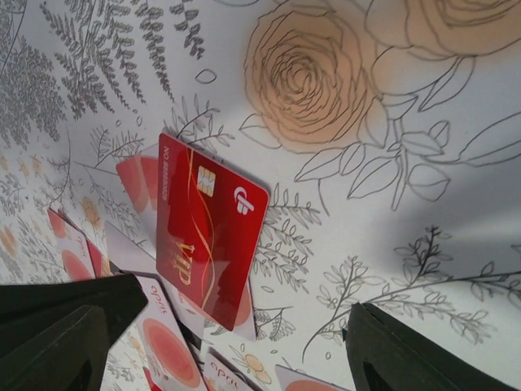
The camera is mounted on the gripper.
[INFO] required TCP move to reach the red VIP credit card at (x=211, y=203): left: 0.8 cm; up: 1.0 cm; forward: 5.3 cm
